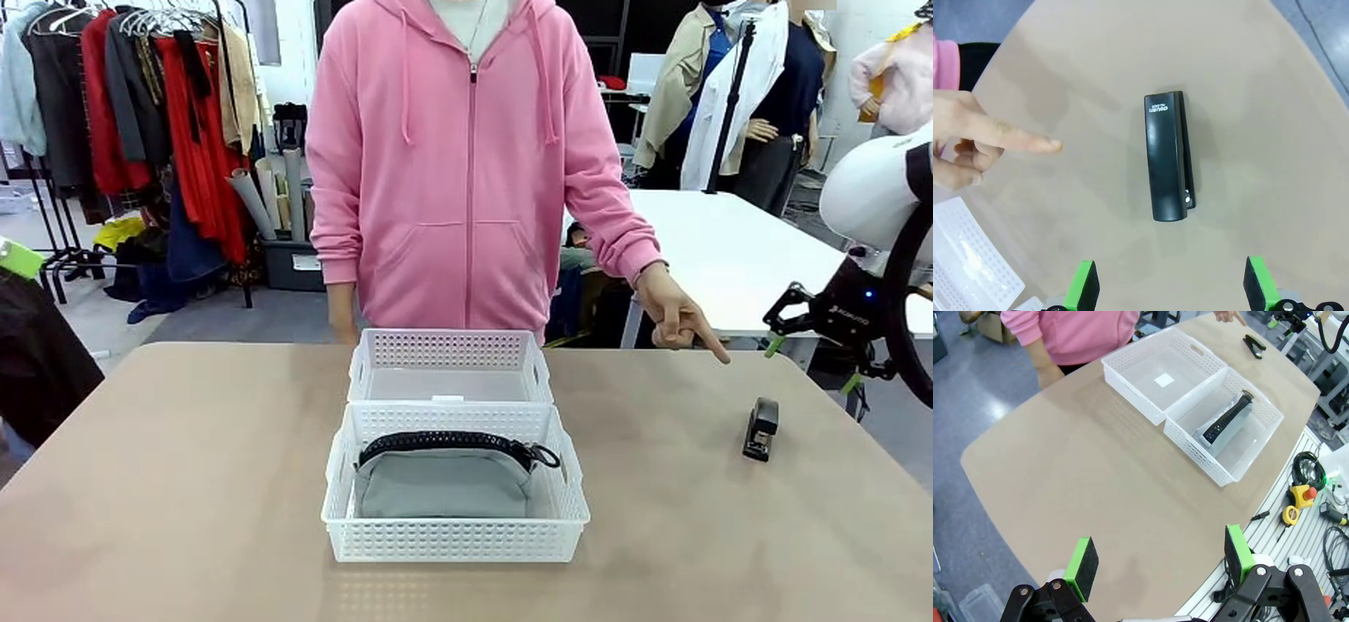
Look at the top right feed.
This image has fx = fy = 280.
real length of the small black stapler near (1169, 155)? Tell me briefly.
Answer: Around 11.0 cm long.
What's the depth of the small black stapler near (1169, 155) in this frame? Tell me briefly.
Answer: Its depth is about 22.7 cm.
